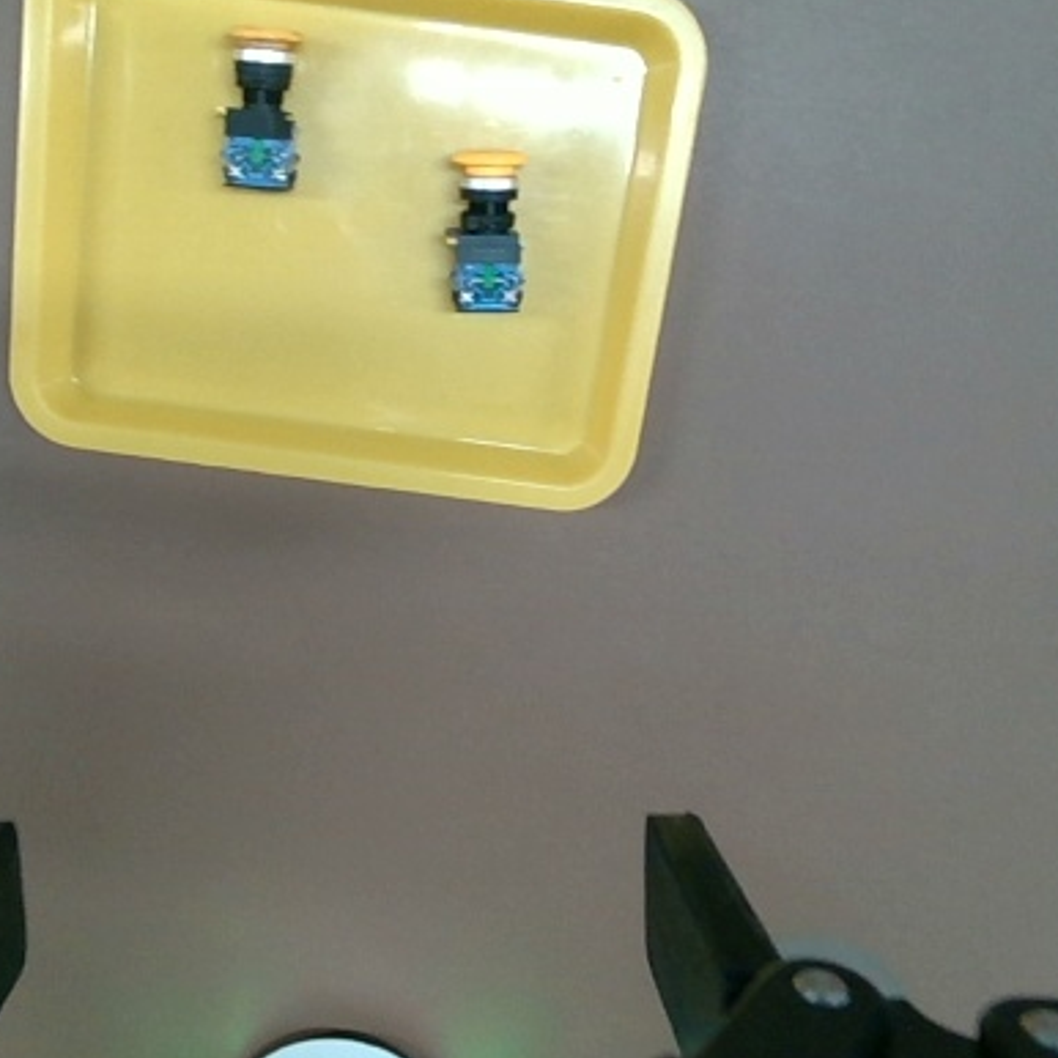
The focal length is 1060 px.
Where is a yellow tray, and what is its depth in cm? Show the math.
Location: (343, 376)
Opposite edges: (17, 173), (672, 256)
Span in pixels = √((672 - 17)² + (256 - 173)²) = 660 px
True span ≈ 33.3 cm
Depth = focal length · true span / span in pixels = 1060 · 33.3 / 660 = 53.5 cm
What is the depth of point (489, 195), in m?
0.53
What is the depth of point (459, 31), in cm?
53.4
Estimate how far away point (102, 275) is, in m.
0.57
